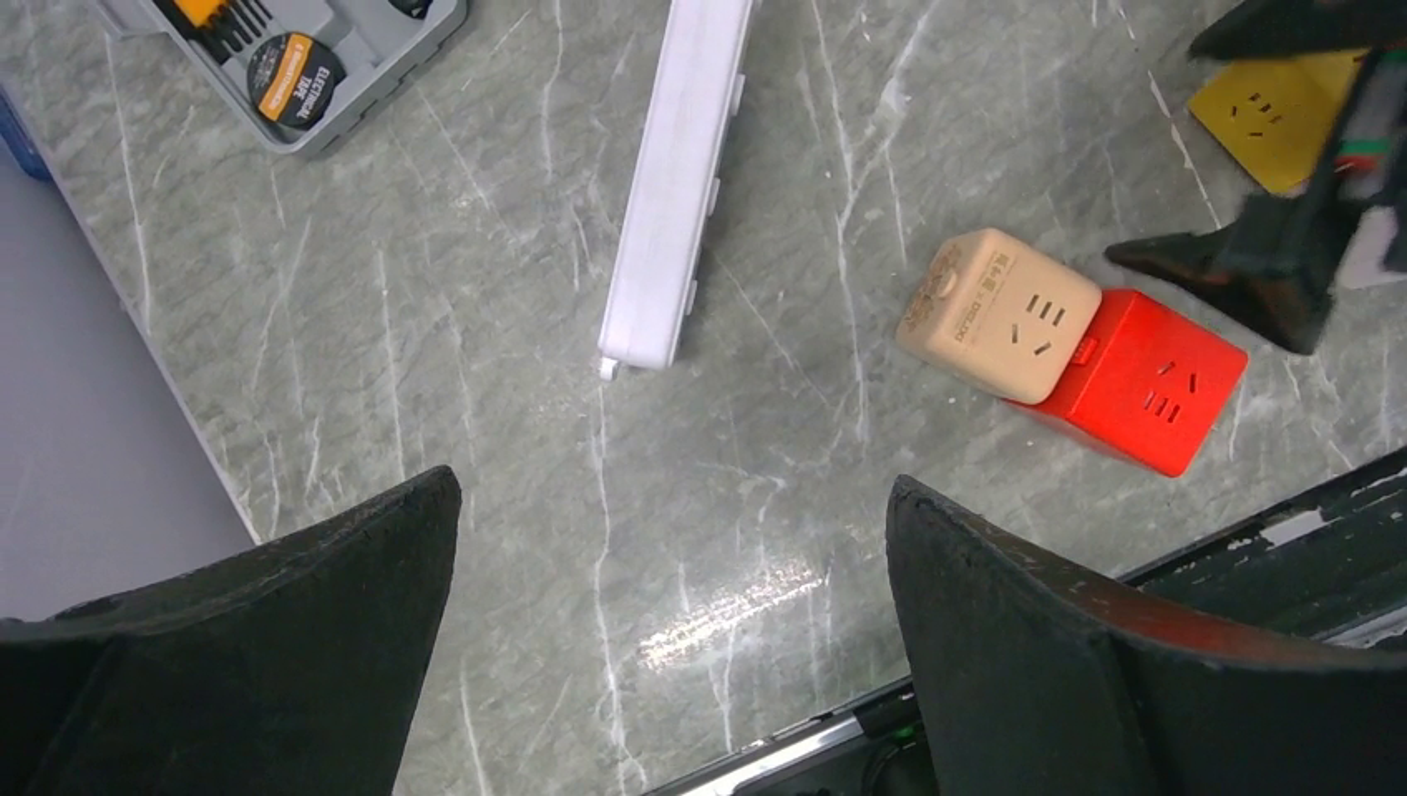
If this photo were mirrored horizontally, would the red cube adapter at x=1145, y=385 appear to the right or left of the white plastic power strip at x=696, y=98? Left.
If the red cube adapter at x=1145, y=385 were spun around to face directly away from the white plastic power strip at x=696, y=98, which side of the picture would it be facing, right or left? Right.
After exchanging the two side halves of this picture, would the left half contain the beige cube adapter at x=1004, y=305? Yes.
